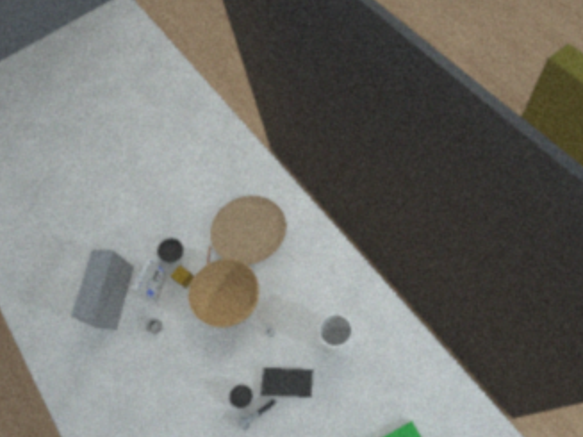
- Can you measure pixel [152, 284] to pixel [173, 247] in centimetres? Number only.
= 10.0
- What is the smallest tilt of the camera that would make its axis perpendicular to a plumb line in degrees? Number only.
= 60
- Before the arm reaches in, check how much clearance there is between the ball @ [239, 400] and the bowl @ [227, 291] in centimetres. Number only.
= 9.9
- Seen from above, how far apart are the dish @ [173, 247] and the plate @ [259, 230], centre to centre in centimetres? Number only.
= 15.7
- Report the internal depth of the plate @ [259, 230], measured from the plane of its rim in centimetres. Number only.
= 1.0
